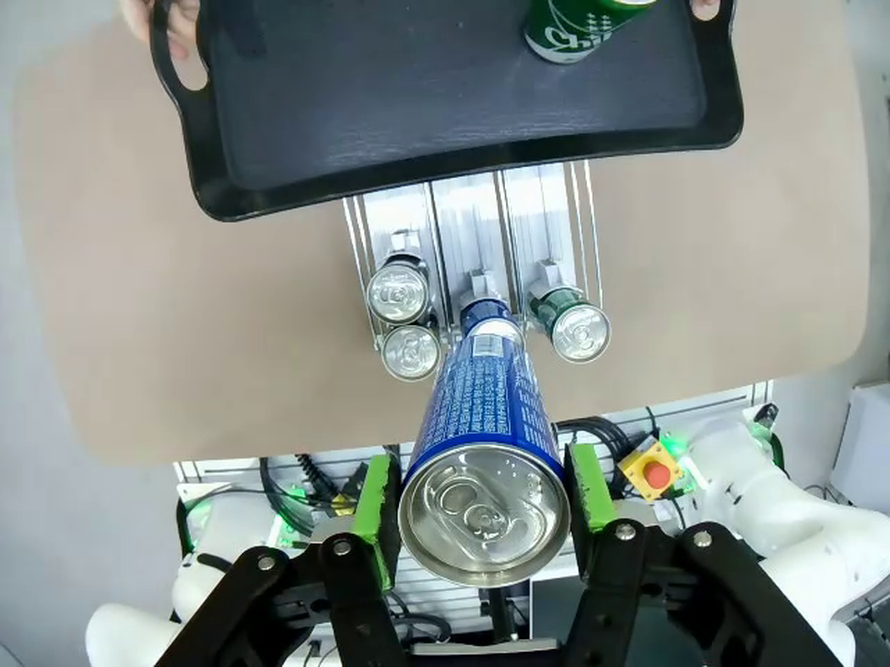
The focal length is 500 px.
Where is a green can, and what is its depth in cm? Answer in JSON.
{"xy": [576, 325], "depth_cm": 41.3}
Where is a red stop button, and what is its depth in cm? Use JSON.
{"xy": [657, 473], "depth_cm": 68.3}
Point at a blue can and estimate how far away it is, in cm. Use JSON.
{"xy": [483, 507], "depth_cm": 13.2}
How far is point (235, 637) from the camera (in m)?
0.082
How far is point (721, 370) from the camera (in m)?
0.584
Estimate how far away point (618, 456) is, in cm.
77.2
